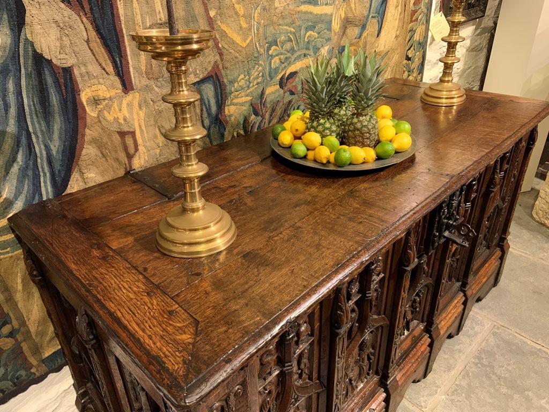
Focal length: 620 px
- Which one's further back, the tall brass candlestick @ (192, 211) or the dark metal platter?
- The dark metal platter
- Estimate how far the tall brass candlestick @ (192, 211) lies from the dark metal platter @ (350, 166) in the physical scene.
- 0.55 m
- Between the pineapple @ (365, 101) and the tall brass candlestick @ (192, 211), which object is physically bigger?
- The tall brass candlestick
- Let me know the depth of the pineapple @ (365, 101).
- 1.86 m
